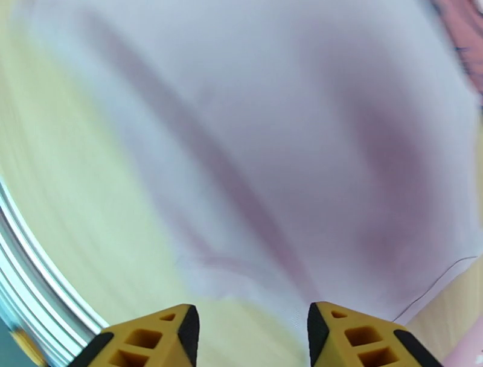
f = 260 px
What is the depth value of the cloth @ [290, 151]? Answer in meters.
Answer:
0.171 meters
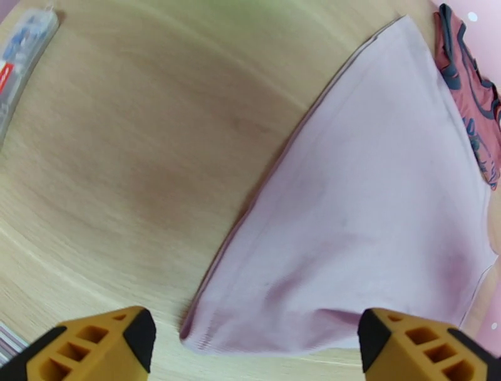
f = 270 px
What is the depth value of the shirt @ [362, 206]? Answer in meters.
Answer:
0.209 meters
